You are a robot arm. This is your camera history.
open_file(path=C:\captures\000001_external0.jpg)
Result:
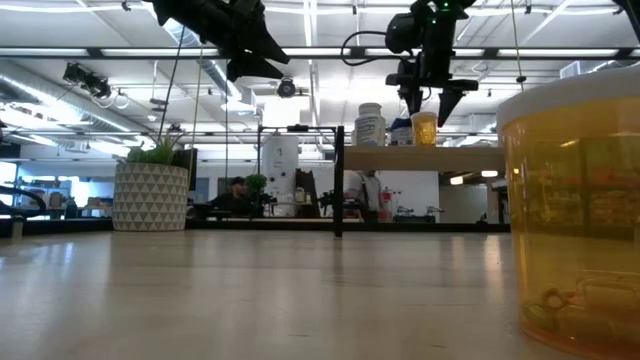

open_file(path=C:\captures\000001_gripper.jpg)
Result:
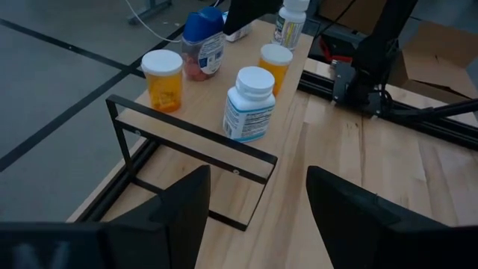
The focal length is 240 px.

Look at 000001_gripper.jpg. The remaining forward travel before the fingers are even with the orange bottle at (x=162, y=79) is 0.181 m.
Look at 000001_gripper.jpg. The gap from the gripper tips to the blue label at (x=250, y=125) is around 0.168 m.
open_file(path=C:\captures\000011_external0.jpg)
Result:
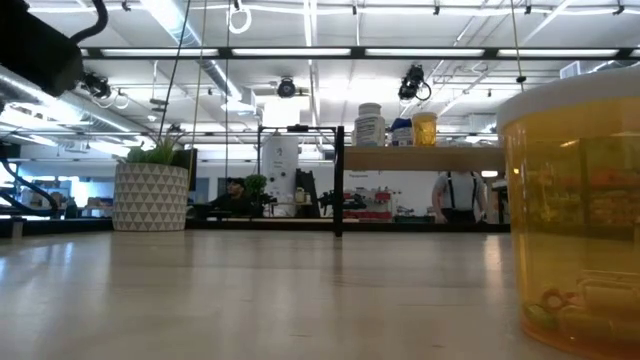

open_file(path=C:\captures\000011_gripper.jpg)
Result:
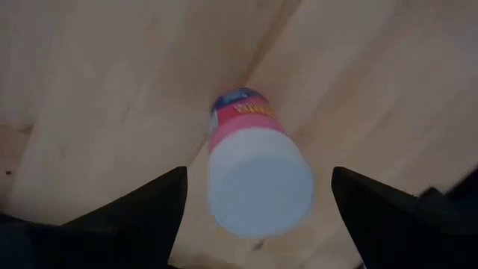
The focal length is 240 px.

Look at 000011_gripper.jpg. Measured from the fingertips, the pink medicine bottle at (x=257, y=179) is 0.024 m away.
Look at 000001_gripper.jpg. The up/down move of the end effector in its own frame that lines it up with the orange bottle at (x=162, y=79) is 0.023 m up.
